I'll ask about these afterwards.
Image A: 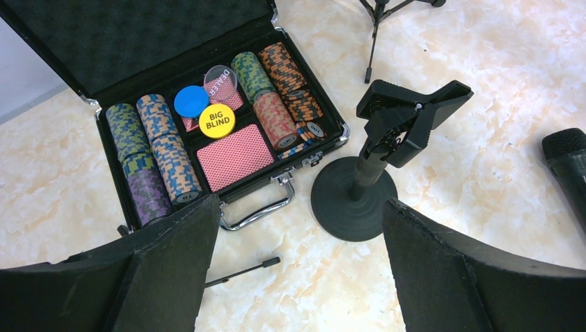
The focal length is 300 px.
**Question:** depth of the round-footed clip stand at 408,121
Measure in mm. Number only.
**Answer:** 177

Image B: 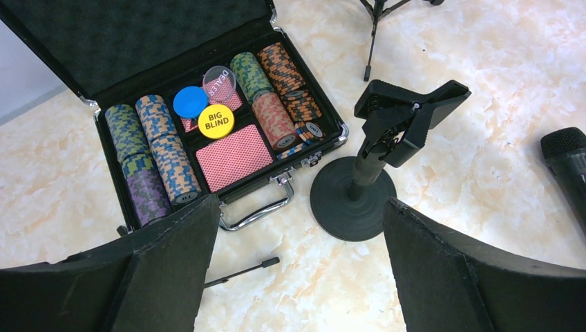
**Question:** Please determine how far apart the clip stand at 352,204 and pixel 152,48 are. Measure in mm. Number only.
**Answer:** 346

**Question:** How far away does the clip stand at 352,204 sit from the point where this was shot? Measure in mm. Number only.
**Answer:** 371

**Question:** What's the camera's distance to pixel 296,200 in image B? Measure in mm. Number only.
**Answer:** 395

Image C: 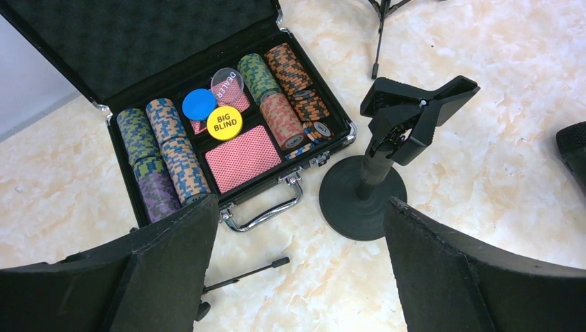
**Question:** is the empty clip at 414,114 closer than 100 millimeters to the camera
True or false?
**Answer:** False.

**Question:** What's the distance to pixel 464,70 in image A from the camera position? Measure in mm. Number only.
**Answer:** 439

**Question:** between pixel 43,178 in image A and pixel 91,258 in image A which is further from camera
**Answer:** pixel 43,178 in image A

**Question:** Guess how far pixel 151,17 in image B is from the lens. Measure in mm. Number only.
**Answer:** 389

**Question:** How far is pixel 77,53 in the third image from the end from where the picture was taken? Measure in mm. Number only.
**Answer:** 381

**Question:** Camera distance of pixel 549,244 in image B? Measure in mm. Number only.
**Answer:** 356

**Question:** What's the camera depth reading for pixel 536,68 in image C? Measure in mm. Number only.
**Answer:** 419

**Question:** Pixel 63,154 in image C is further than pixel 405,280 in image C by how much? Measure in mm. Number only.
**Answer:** 343

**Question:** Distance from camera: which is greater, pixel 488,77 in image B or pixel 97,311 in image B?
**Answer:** pixel 488,77 in image B

